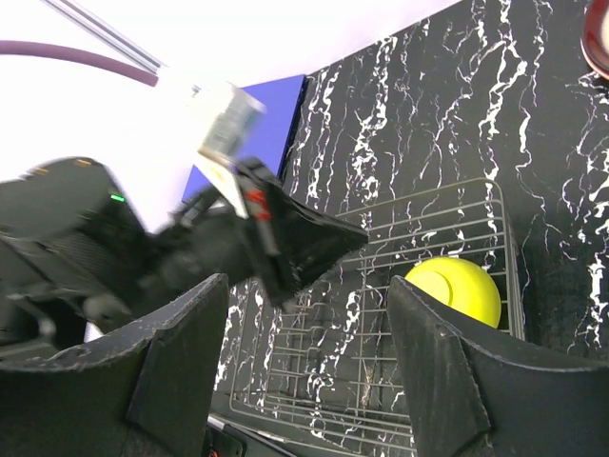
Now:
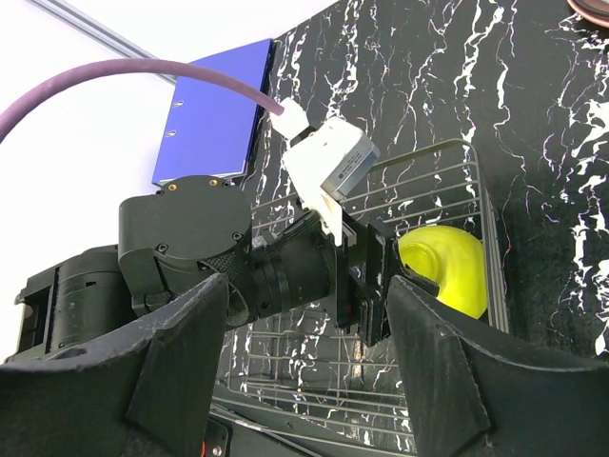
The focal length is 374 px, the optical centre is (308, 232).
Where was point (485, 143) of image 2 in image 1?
[507, 183]
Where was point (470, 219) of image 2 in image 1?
[491, 253]
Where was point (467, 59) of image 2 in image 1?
[492, 105]
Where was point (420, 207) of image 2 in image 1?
[442, 238]
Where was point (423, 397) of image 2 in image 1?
on the gripper
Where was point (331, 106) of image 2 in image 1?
[360, 140]
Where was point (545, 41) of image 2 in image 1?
[565, 94]
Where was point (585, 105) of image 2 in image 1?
[602, 154]
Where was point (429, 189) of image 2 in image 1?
[452, 223]
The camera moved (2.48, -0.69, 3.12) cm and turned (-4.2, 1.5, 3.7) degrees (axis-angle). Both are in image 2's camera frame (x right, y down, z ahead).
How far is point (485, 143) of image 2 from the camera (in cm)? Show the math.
Match in image 1: (507, 183)
Lens distortion: small
With the camera's turn undone = (507, 183) rotated by (4.2, -1.5, -3.7) degrees = (493, 143)
Disparity in x = 493 - 485 = 8 px, too small to triangulate
Depth by eye ≈ 41.7 cm
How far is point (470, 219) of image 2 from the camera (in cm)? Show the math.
Match in image 1: (491, 253)
Lens distortion: small
With the camera's turn undone = (491, 253) rotated by (4.2, -1.5, -3.7) degrees = (479, 214)
Disparity in x = 479 - 470 = 9 px, too small to triangulate
Depth by eye ≈ 40.7 cm
